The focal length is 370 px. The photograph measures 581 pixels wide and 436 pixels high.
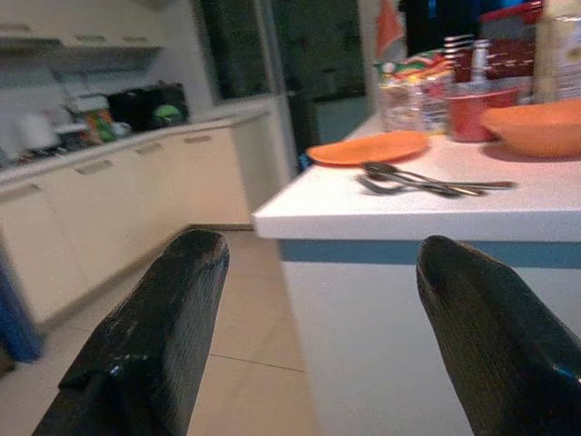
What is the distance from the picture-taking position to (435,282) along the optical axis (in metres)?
0.091

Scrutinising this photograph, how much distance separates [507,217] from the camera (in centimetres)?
35.6

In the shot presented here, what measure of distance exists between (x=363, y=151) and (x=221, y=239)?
26.56 inches

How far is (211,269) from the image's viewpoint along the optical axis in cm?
8.6

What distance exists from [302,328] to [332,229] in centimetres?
18.3

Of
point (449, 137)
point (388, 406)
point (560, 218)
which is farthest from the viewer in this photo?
point (449, 137)

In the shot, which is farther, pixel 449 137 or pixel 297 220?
pixel 449 137

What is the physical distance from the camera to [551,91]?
1.949ft

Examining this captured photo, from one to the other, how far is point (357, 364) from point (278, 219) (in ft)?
0.802

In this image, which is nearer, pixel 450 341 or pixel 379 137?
pixel 450 341

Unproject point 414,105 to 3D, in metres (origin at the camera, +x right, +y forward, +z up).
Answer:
(0.244, 0.742, 0.228)

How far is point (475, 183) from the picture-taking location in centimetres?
43.5

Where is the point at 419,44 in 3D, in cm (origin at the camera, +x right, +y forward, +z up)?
(28.9, 84.0, 39.8)

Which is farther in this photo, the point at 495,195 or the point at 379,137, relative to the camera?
the point at 379,137

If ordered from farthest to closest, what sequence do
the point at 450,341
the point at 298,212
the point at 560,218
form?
1. the point at 298,212
2. the point at 560,218
3. the point at 450,341

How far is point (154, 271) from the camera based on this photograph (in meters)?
0.076

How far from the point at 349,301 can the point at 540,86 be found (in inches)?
20.02

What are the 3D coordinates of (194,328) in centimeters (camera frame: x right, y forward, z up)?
(-2.0, 7.4, -2.2)

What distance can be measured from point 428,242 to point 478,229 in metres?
0.311

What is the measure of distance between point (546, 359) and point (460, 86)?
769mm

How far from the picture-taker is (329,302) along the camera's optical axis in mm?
498

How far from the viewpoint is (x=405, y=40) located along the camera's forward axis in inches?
34.74

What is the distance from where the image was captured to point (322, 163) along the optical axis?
0.680 metres
